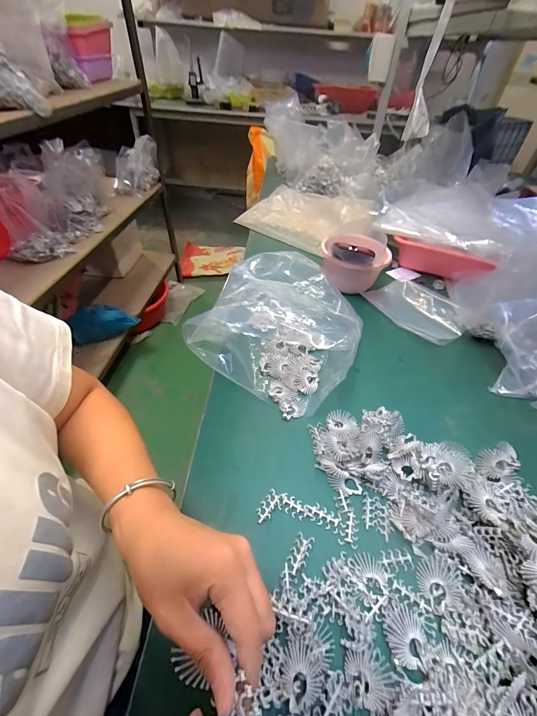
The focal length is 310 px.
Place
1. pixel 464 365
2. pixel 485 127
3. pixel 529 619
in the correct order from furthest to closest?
pixel 485 127 > pixel 464 365 > pixel 529 619

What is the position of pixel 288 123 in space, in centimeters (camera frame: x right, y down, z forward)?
(7.2, -86.0, 112.7)

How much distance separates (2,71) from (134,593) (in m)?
1.074

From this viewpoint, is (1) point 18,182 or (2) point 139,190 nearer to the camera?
(1) point 18,182

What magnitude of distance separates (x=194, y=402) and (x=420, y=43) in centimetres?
146.1

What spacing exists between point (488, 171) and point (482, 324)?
0.518 metres

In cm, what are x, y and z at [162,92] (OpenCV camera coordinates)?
(-73.9, -185.7, 215.4)

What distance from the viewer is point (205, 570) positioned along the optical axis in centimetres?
18.1

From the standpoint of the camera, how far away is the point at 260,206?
93.3cm

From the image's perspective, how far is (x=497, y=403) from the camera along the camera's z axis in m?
0.499

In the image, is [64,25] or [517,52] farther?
[517,52]

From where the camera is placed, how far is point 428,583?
0.314 meters

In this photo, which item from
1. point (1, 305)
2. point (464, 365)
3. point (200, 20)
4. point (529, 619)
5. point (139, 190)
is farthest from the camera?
point (200, 20)

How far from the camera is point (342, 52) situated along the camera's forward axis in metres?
1.916

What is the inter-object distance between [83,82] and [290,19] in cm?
131.2

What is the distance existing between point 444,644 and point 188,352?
1.385 metres

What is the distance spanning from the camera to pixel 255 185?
155.1 cm

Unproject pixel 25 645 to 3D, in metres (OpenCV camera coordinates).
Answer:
(-0.138, 0.163, 0.175)

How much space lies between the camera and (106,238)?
3.675 feet

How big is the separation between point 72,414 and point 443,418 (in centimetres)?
48.8

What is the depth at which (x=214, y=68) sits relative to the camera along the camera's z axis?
2.007 meters

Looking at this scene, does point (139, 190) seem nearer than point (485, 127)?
No

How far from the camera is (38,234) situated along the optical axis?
3.047 feet
